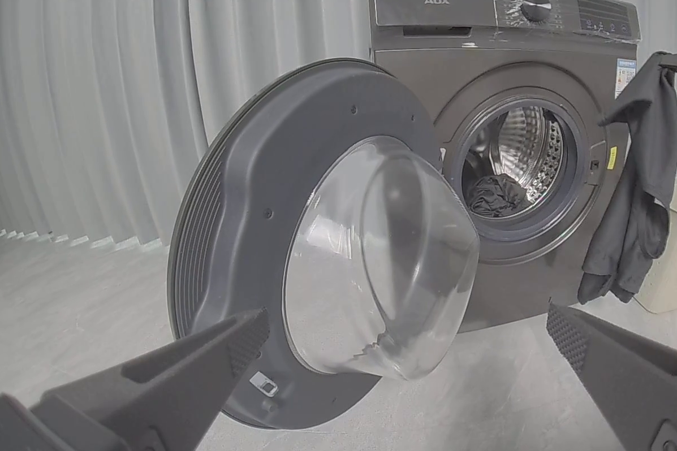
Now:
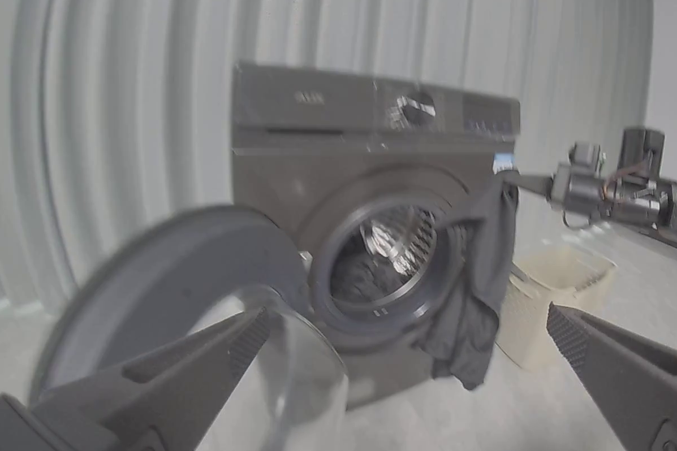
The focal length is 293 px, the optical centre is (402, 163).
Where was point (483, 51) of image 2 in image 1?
out of view
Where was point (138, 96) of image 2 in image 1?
[278, 50]
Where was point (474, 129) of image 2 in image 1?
[592, 31]
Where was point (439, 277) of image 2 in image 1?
[569, 193]
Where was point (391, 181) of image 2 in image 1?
[516, 79]
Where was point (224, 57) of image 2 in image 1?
[349, 8]
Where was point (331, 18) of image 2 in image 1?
out of view
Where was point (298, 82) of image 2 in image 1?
out of view
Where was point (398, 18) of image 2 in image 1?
out of view
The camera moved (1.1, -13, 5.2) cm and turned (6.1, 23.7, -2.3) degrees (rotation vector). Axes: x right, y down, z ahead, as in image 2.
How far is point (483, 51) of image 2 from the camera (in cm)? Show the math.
In image 1: out of view, so can't triangulate
Depth ≈ 117.1 cm
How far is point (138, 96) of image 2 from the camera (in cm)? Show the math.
In image 1: (278, 50)
Lens distortion: too large to triangulate
Depth ≈ 67.6 cm
